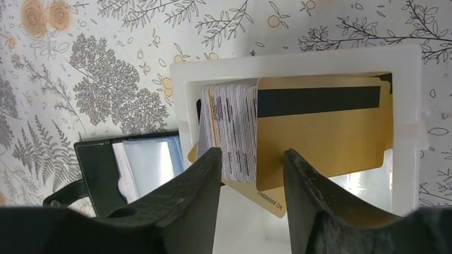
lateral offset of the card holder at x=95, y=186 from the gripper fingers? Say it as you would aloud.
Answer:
Left: one hundred sixty-seven millimetres
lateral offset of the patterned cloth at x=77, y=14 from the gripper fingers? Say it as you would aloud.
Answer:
Left: one hundred sixty-six millimetres
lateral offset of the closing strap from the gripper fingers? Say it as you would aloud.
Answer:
Left: one hundred ninety-eight millimetres
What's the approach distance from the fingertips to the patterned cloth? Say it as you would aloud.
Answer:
One hundred eighty millimetres
